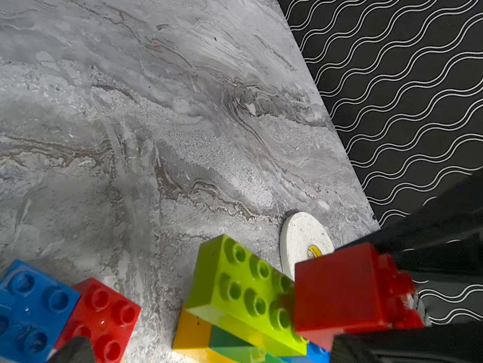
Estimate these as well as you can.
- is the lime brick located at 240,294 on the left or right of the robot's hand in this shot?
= right
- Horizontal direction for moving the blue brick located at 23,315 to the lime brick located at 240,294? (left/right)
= right
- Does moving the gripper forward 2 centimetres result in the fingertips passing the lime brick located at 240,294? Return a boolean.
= false
